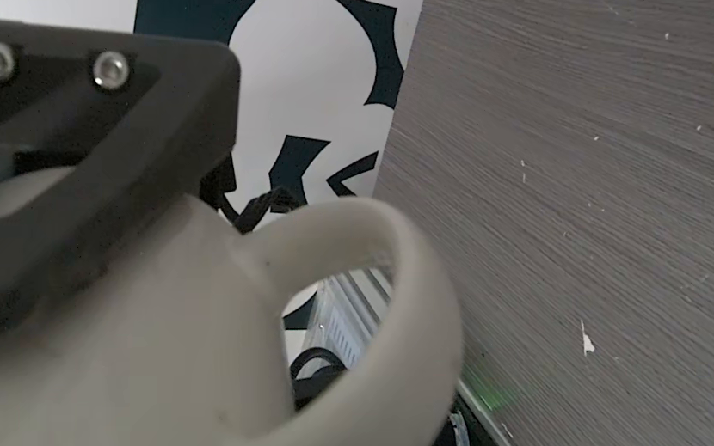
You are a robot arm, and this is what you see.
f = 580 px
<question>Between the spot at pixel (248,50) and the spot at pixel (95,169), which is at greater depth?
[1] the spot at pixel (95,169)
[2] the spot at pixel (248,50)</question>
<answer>[2]</answer>
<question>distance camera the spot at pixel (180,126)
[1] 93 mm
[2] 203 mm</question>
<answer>[1]</answer>
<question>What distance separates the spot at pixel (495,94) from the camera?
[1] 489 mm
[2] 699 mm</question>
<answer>[1]</answer>
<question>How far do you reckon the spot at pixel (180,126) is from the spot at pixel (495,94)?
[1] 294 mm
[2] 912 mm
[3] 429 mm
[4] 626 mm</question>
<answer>[3]</answer>
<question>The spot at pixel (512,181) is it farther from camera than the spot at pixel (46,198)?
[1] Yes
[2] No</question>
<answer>[1]</answer>
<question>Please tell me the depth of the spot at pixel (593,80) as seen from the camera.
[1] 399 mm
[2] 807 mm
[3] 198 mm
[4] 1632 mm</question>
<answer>[1]</answer>
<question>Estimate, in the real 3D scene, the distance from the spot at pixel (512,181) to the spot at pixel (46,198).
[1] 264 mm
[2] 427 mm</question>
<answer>[2]</answer>
